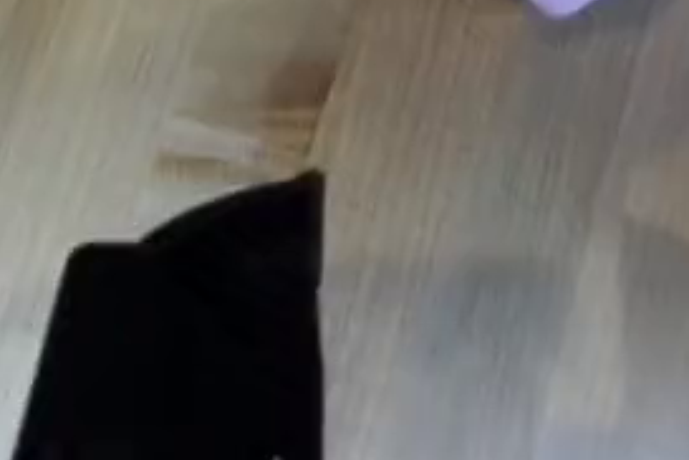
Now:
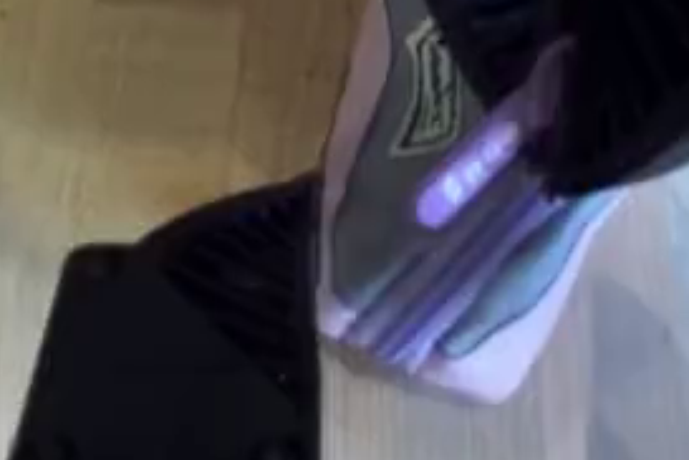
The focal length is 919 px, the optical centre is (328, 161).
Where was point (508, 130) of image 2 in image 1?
out of view
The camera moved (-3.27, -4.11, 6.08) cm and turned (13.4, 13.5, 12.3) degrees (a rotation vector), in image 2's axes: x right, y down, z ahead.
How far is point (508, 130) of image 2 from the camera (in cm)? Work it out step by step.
Same point in image 1: out of view, so can't triangulate
Depth by eye ≈ 14.5 cm
